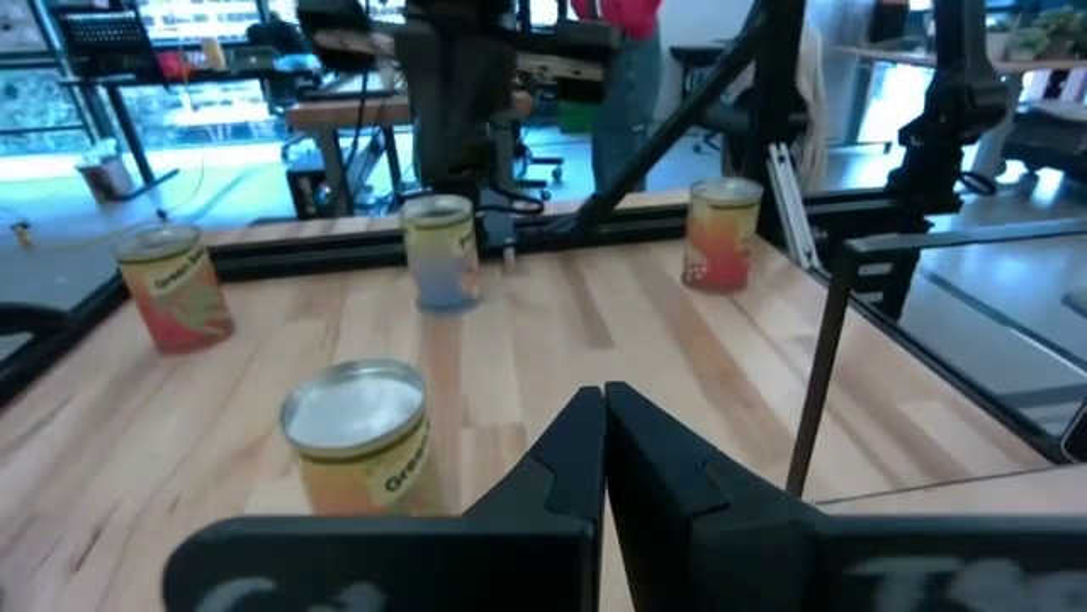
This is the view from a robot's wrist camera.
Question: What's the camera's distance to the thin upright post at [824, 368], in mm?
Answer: The depth is 218 mm.

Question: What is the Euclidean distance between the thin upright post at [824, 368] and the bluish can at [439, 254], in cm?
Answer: Looks like 36 cm.

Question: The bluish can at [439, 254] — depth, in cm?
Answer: Maybe 50 cm.

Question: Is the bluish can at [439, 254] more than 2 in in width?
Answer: yes

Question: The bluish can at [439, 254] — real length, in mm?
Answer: Roughly 106 mm.

